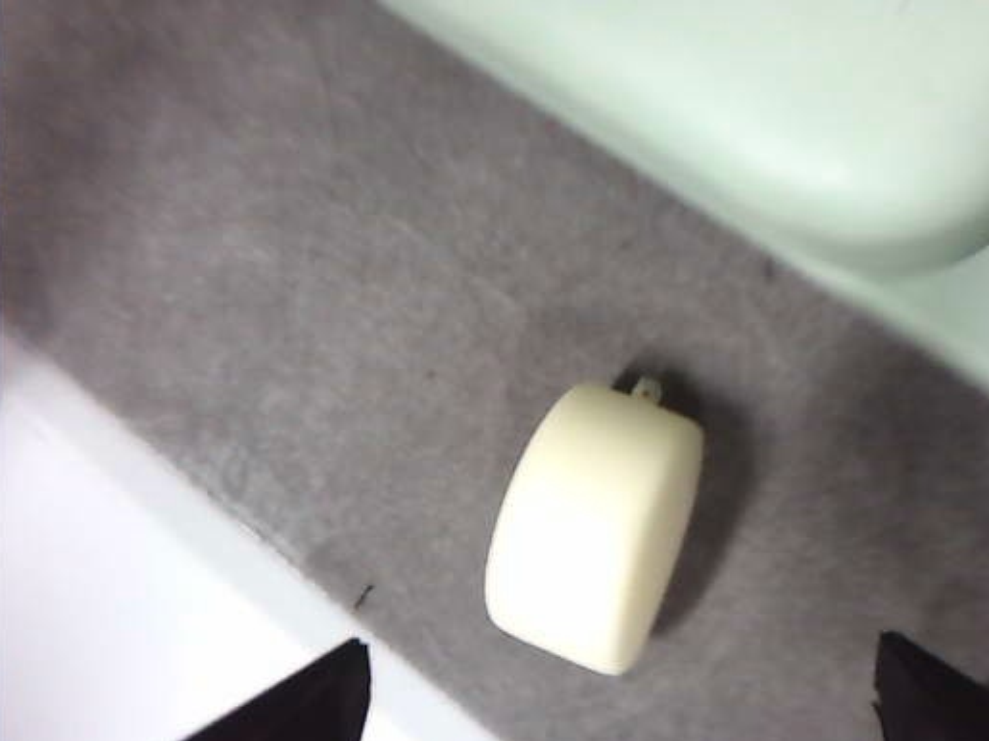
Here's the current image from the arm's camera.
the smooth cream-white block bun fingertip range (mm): 60
